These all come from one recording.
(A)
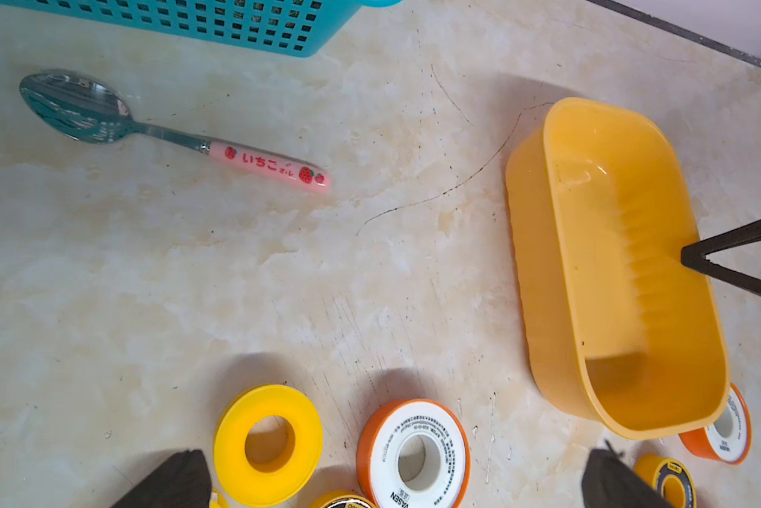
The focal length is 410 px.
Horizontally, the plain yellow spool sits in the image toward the left.
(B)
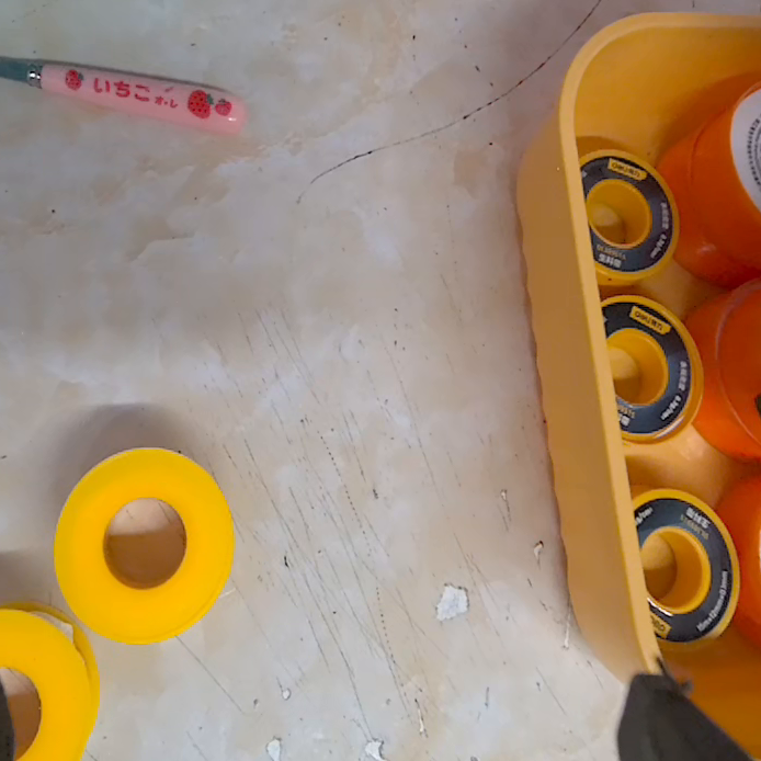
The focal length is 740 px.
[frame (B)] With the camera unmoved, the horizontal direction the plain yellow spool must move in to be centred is right.
